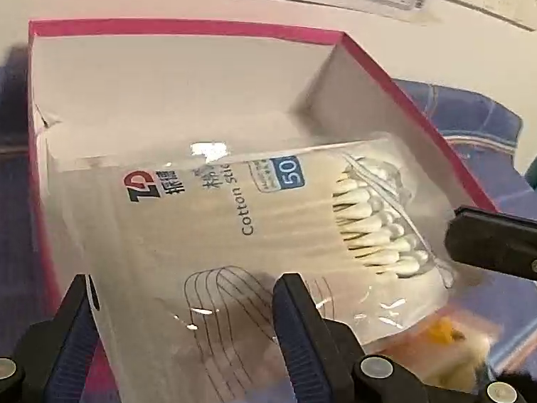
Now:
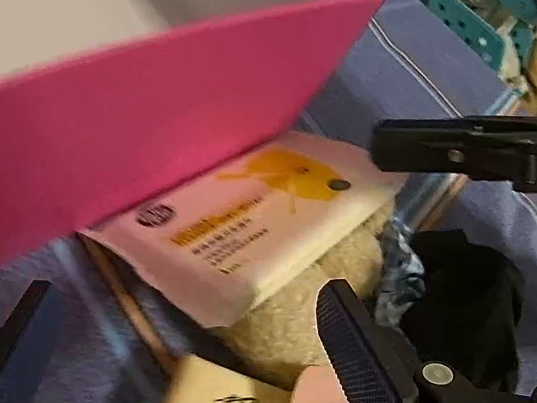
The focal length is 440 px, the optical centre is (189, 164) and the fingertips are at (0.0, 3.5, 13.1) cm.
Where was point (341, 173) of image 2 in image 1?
[459, 327]
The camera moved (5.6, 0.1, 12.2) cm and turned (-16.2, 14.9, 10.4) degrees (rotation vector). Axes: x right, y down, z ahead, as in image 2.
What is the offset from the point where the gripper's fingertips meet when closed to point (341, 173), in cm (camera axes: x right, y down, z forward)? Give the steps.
Same point in image 1: (459, 327)
Lens distortion: too large to triangulate
Depth by eye ≈ 21.1 cm
Right of the camera ≈ 7.6 cm
Down from the camera ≈ 0.4 cm
Offset = (right, down, depth) - fingertips = (7.6, 0.4, 21.1) - (0.0, 3.5, 13.1) = (7.6, -3.1, 8.0) cm
Would closing now pinch that exact spot? no
